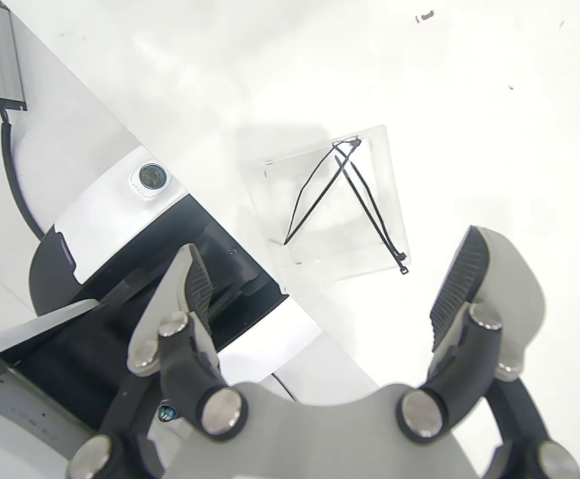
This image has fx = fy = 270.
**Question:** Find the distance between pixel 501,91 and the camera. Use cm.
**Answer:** 16.1 cm

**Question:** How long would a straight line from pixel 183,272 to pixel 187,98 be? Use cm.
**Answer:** 14.7 cm

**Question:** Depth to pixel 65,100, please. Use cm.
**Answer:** 87.0 cm

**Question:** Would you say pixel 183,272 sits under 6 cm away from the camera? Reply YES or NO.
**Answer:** NO

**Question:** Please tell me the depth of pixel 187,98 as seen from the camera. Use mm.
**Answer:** 196 mm

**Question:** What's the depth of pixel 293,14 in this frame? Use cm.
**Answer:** 16.9 cm

